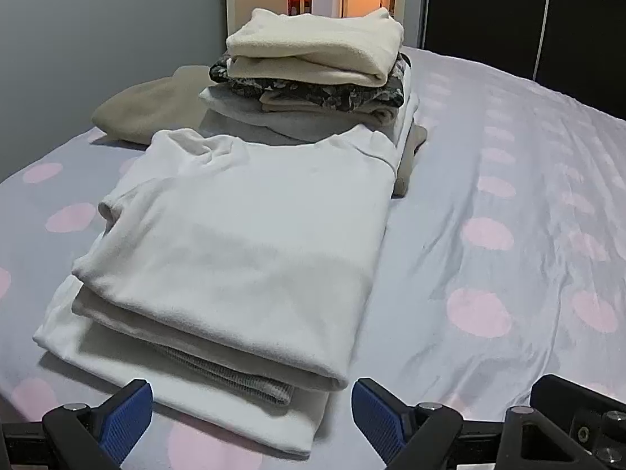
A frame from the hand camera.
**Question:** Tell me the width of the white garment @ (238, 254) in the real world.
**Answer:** ~213 millimetres

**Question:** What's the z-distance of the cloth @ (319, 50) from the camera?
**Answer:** ~411 millimetres

